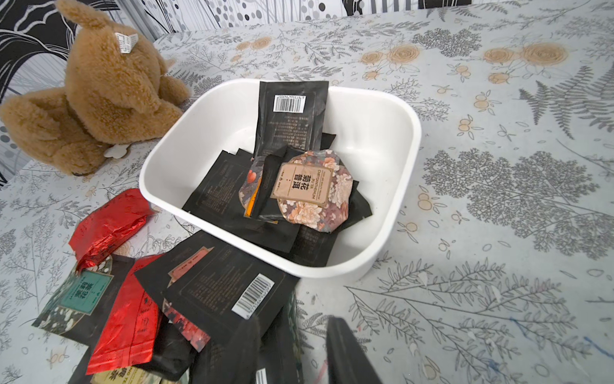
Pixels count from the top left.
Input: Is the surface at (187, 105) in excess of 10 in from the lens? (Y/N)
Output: Y
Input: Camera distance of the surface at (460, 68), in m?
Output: Around 0.314 m.
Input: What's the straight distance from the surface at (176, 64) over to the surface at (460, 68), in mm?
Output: Somewhere around 510 mm.
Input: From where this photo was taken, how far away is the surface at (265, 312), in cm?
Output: It's roughly 19.5 cm from the lens.
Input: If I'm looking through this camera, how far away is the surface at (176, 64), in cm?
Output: 51.4 cm or so.
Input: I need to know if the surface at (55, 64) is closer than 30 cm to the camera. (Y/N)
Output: N
